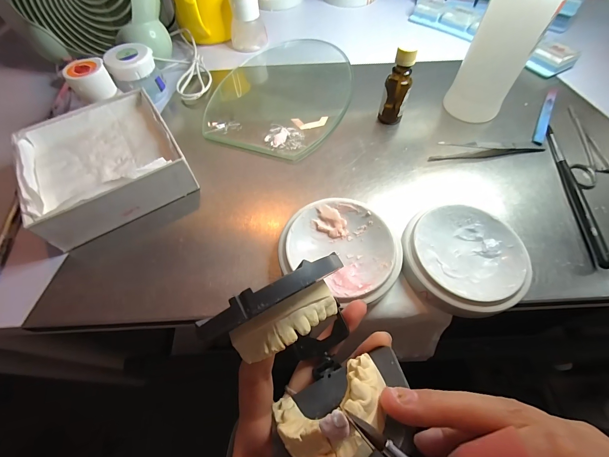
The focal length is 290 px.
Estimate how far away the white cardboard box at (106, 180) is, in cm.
26.8
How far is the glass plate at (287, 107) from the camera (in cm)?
35.7
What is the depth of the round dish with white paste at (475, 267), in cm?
22.4
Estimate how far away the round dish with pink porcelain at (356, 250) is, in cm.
22.7
